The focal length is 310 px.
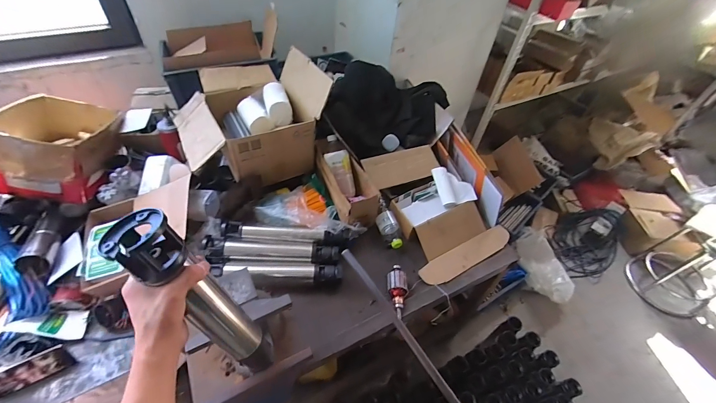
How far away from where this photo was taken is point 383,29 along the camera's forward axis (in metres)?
1.36

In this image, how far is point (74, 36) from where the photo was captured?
123.1 cm

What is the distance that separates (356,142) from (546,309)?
4.675 ft

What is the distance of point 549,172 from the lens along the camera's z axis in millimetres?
2269

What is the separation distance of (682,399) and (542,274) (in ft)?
2.49

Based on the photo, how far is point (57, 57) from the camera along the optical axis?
1.24 m

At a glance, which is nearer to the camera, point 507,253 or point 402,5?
point 507,253

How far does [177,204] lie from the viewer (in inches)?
35.25

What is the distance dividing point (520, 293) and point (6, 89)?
2475 mm

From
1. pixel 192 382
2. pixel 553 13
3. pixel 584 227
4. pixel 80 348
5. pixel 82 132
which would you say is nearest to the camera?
pixel 192 382

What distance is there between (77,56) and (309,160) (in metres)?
1.09

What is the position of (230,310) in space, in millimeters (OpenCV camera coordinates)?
(-201, 172, 494)

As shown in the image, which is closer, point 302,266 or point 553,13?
point 302,266

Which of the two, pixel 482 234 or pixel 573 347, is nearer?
pixel 482 234

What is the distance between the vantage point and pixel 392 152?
113.9 centimetres

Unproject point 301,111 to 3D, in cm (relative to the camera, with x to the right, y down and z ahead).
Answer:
(-18.6, -29.4, 102.6)

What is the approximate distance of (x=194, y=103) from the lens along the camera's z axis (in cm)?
99.5

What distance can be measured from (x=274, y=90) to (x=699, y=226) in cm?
214.0

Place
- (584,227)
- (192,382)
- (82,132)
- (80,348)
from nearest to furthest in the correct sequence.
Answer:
(192,382), (80,348), (82,132), (584,227)

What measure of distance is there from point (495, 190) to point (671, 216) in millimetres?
1960

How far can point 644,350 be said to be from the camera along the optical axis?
161.0cm

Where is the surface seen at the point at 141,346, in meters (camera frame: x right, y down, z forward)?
(-0.244, 0.164, 0.354)

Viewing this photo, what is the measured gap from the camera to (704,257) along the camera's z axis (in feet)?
5.34
